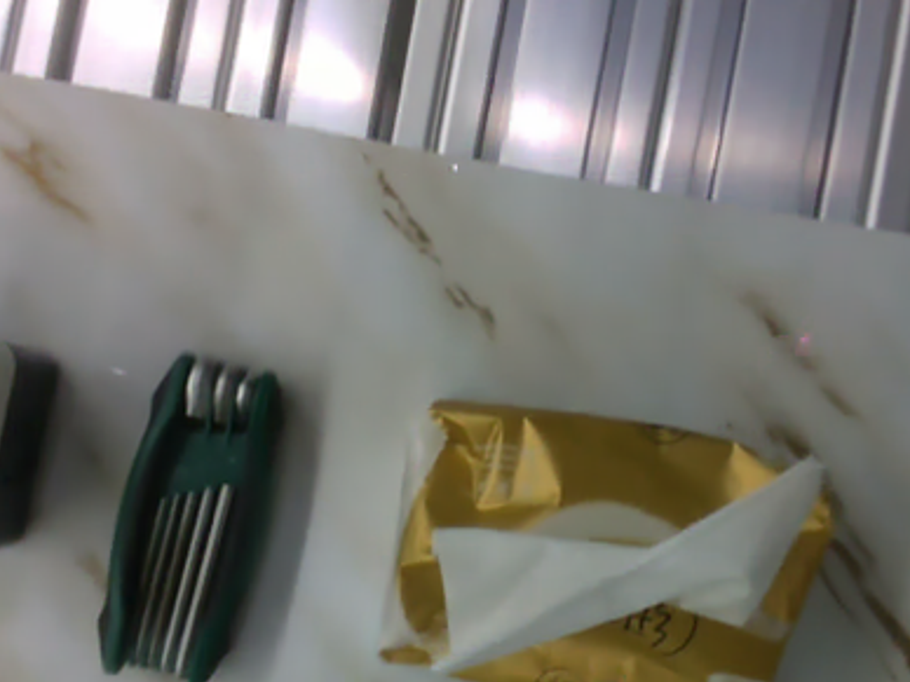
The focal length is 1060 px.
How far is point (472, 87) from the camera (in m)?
0.39
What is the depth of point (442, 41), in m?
0.39
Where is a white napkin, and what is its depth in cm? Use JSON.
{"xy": [535, 587], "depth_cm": 30.1}
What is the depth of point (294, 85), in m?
0.39
